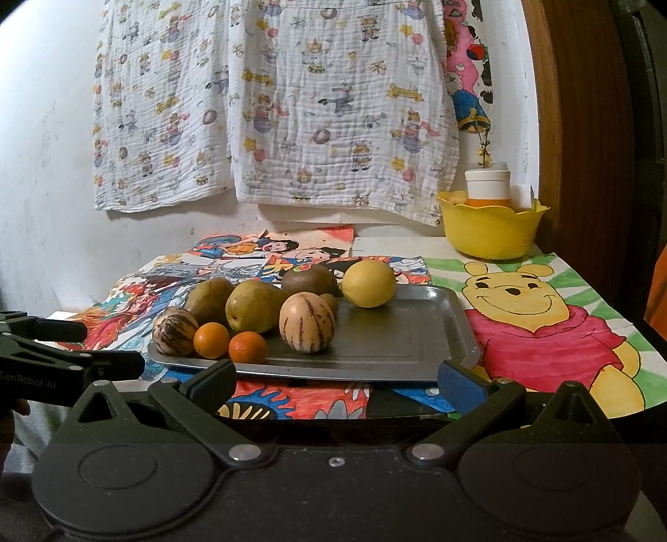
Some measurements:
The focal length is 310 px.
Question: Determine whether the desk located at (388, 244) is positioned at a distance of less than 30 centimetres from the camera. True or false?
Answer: false

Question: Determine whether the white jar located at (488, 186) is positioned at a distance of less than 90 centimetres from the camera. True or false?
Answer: true

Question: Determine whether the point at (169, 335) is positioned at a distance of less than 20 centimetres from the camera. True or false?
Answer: false

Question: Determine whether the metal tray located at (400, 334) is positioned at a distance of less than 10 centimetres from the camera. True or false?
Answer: false

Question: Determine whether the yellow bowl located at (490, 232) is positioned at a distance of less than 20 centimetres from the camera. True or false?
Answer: false

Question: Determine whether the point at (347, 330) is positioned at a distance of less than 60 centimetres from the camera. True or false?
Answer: true

